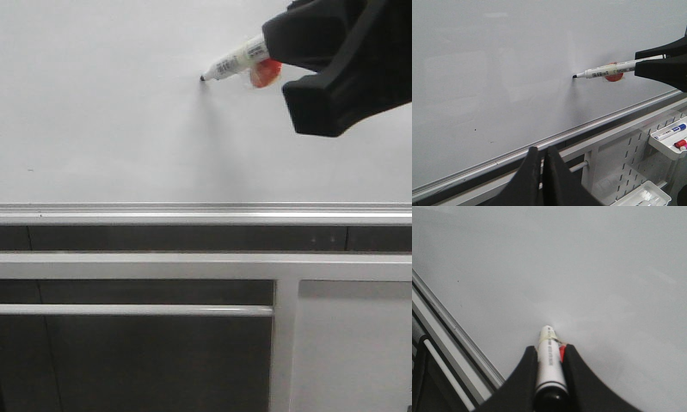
the whiteboard at pixel (488, 67) depth value (millimetres): 272
Up/down to aim the jaws at the whiteboard at pixel (488, 67) (camera frame): up
the whiteboard at pixel (488, 67) left or right of hand: left
